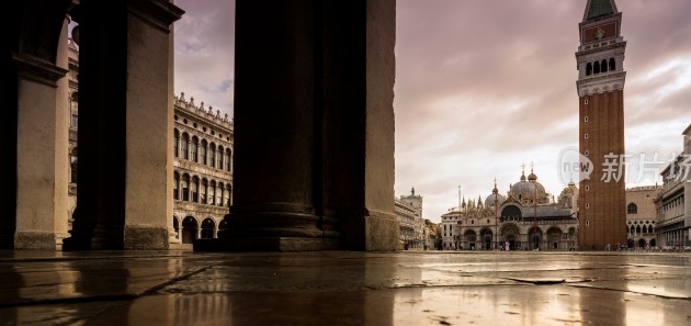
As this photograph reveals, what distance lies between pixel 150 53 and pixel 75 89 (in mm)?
22787

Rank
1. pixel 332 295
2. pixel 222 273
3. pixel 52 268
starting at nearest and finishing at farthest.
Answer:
pixel 332 295 → pixel 222 273 → pixel 52 268

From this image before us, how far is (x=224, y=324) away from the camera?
80 cm

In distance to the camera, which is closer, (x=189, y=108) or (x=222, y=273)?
(x=222, y=273)

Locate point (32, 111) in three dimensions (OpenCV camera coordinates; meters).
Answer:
(-5.65, -0.93, 9.66)

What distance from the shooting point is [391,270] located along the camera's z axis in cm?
226

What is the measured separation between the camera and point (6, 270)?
2.46 meters

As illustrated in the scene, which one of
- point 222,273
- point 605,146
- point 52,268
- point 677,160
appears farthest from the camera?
point 605,146

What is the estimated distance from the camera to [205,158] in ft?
122

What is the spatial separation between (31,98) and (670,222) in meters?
63.4

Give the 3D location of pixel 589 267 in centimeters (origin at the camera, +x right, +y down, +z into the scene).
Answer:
(134, 57, 282)

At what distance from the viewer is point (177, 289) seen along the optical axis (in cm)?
141

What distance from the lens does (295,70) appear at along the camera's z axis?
516 centimetres

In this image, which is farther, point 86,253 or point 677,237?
point 677,237

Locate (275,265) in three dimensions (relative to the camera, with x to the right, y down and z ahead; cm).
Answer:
(-35, 52, 268)

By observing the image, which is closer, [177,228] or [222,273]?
[222,273]

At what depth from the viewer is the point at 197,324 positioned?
81 cm

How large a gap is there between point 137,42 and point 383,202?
3972 mm

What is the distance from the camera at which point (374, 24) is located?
5736 millimetres

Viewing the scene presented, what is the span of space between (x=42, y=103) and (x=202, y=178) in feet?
89.2

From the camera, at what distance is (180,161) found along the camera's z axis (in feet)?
112

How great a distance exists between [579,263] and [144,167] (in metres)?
5.47

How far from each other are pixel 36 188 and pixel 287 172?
661 cm
